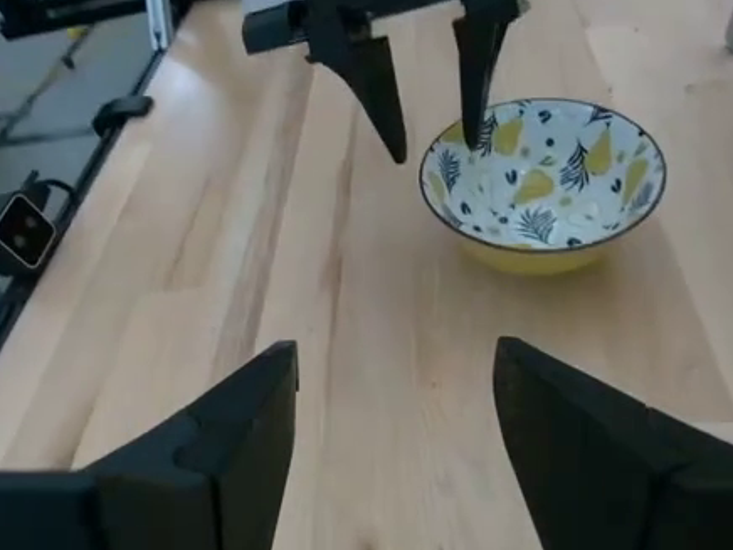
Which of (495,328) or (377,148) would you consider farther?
(377,148)

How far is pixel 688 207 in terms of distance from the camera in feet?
1.06

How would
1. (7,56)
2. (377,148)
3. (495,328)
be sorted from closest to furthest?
(495,328)
(377,148)
(7,56)

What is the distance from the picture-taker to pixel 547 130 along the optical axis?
325 millimetres

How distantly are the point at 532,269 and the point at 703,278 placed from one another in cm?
9.1

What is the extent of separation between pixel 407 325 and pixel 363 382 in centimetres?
4.2

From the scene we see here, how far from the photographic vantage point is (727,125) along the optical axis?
359 millimetres

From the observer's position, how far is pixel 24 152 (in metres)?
2.27

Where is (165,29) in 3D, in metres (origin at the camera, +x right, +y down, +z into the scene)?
(-0.231, -0.282, 0.606)

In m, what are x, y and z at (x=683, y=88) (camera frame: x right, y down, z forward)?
(0.221, -0.131, 0.389)

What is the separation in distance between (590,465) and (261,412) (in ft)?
0.15

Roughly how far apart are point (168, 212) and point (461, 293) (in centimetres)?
23.5

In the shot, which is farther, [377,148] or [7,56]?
[7,56]

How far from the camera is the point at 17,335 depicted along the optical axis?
0.36 meters

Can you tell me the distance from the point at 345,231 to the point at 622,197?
166mm

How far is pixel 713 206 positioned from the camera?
32.1cm

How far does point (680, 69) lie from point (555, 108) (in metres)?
0.15

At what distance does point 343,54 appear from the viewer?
28.1 centimetres

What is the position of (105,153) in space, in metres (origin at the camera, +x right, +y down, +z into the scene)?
(-0.240, -0.111, 0.484)

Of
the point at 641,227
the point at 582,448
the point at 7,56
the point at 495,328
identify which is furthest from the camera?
the point at 7,56

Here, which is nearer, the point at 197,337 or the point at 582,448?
the point at 582,448

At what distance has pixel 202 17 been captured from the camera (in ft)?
2.10

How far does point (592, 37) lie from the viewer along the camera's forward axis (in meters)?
0.45
